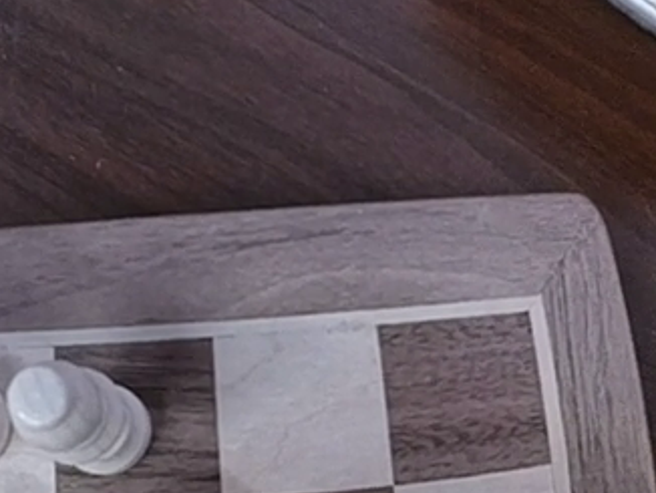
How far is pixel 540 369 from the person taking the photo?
12.6 cm

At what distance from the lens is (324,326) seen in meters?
0.127

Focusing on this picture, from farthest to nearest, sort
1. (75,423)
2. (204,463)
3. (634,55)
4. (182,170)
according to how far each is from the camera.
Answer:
(634,55) → (182,170) → (204,463) → (75,423)

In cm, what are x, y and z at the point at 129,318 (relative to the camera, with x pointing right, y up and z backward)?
(-3.7, -1.4, -12.4)

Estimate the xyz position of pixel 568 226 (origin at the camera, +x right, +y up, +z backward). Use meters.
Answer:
(0.051, 0.004, -0.138)

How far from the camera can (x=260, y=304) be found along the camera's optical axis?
12.7cm

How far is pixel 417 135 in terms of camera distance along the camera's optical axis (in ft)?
0.561

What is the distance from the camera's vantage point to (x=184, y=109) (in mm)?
169

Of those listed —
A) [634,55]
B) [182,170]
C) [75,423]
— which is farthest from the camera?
[634,55]

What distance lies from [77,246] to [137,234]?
12mm

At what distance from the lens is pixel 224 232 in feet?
0.433

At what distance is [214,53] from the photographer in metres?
0.176

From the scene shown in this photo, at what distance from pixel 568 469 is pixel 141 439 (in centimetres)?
7.9

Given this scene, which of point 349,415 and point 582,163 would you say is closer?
point 349,415

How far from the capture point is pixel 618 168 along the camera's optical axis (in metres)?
0.173

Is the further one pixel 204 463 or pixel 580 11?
pixel 580 11

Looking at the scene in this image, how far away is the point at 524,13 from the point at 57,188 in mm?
140

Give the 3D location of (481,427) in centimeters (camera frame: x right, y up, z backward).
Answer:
(2.9, -3.3, -12.2)

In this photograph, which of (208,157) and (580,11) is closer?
(208,157)

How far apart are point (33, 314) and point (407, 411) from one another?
73mm

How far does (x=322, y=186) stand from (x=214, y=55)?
0.048 m

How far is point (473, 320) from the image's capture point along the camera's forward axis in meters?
0.129

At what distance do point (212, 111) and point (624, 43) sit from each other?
12.5cm
